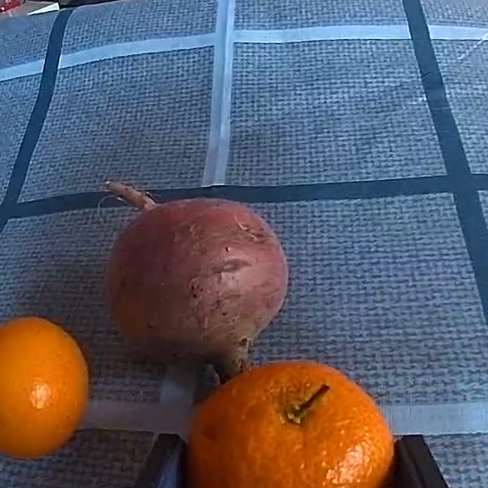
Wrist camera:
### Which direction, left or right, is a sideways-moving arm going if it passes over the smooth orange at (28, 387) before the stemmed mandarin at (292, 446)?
Right

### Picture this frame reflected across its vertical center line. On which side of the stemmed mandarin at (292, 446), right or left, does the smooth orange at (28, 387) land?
Right

